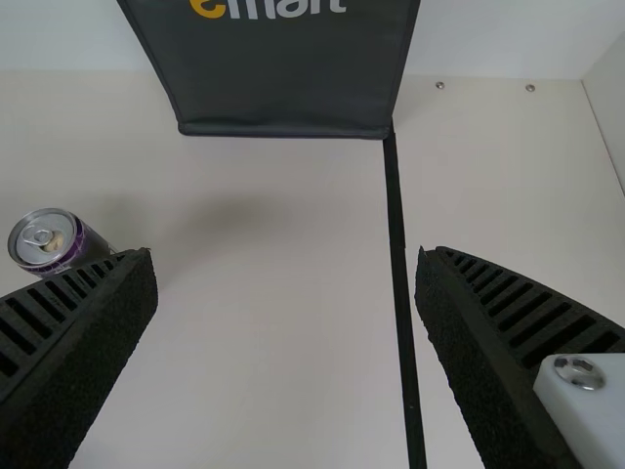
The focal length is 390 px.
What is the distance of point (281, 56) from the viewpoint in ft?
1.419

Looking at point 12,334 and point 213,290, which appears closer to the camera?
point 12,334

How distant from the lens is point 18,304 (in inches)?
3.23

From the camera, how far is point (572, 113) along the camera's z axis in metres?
0.566

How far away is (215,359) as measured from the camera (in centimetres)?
41.5

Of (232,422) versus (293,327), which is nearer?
(232,422)

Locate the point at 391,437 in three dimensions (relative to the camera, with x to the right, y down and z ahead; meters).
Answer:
(0.079, 0.205, 0.385)

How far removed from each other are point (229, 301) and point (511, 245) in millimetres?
351

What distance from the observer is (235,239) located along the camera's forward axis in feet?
1.556

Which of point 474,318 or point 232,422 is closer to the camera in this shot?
point 474,318

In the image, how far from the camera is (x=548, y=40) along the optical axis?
53.9 centimetres

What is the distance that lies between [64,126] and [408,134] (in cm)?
49.4

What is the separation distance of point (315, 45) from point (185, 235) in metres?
0.271

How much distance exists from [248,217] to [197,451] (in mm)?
264

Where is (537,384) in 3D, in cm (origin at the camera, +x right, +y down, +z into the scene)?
(3.8, 2.6, 6.5)

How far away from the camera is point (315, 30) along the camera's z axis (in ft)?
1.327

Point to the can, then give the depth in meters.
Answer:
[49, 239], 0.308 meters

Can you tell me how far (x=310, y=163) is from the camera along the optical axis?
52.4 centimetres
